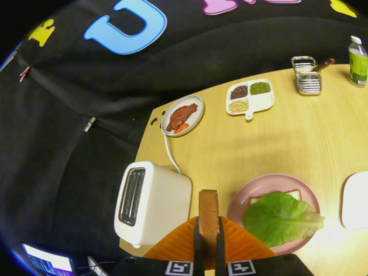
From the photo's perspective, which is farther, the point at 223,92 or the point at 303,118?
the point at 223,92

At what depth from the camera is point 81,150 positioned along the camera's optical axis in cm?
84.6

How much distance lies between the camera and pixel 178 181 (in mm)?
382

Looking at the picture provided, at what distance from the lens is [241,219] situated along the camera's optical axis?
0.980 feet

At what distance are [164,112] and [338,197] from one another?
77.4 centimetres

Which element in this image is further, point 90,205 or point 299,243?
point 90,205

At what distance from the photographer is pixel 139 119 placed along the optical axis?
3.393 feet

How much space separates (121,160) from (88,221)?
0.510 m

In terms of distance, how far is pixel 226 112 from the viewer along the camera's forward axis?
20.83 inches

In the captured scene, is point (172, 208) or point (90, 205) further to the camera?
point (90, 205)

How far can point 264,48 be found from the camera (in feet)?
1.463

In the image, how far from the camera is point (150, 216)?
11.28 inches

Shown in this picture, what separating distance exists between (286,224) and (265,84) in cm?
47.8

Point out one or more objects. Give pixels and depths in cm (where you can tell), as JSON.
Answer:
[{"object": "bread slice", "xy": [292, 194], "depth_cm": 25.2}, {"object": "lit screen", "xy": [52, 267]}, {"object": "wire rack", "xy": [307, 75]}, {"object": "pink plate", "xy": [258, 189], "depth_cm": 31.4}, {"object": "white toaster", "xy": [150, 203], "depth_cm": 29.8}, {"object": "green lettuce leaf", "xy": [281, 218], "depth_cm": 22.9}]

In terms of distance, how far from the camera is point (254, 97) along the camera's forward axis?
18.21 inches

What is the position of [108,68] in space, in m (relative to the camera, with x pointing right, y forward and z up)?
(-0.377, 0.647, 0.394)

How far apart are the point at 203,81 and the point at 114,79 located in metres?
0.441

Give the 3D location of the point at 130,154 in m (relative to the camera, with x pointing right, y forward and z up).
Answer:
(-0.367, 1.062, -0.117)
